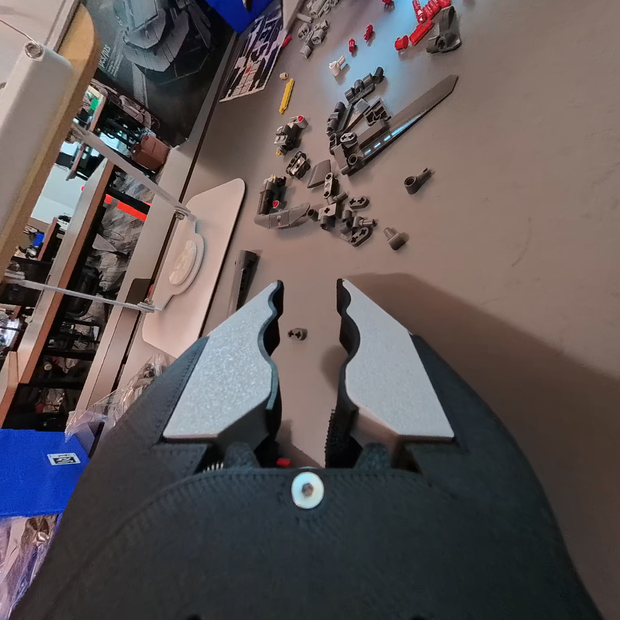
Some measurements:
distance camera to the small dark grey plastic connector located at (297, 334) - 8 inches
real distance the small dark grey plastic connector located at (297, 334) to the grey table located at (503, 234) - 5 inches
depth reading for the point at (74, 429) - 13 inches
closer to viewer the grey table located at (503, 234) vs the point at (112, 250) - the grey table located at (503, 234)
